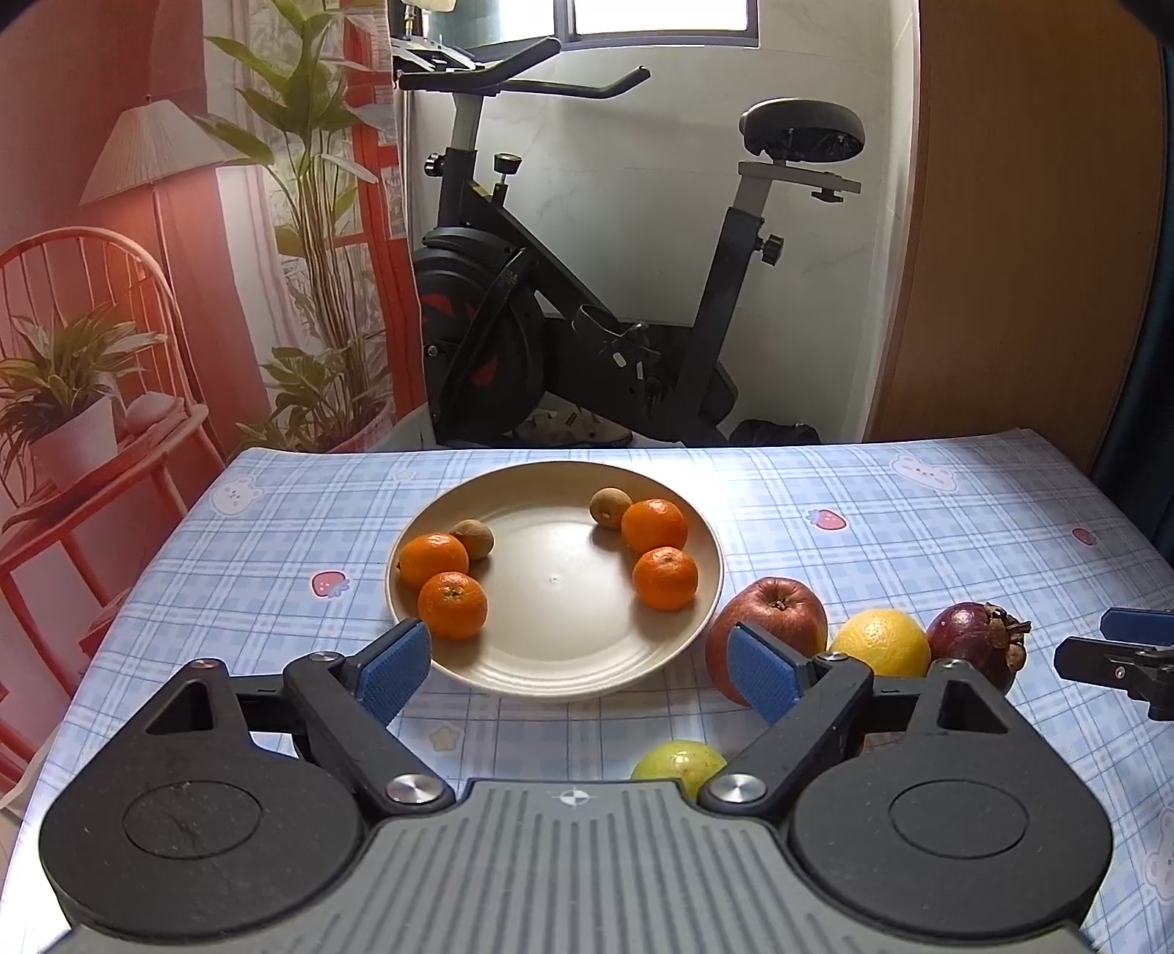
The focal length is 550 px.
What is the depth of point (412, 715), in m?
0.259
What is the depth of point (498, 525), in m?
0.368
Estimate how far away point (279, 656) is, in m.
0.286
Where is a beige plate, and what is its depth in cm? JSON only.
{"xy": [569, 630], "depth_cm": 29.9}
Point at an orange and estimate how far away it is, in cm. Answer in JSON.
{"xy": [662, 574], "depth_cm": 29.5}
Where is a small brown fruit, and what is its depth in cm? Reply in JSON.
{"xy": [475, 534], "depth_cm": 33.4}
